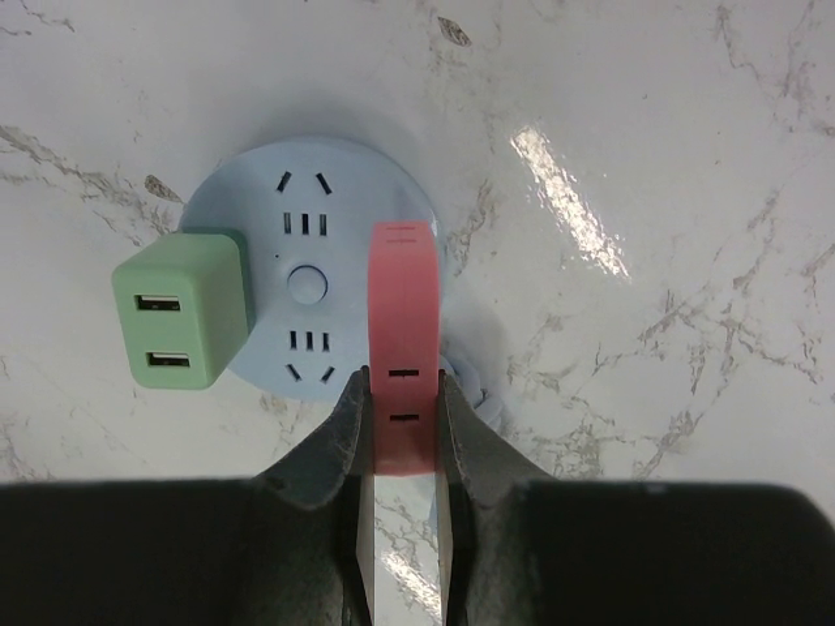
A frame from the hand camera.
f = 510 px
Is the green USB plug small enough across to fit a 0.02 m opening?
no
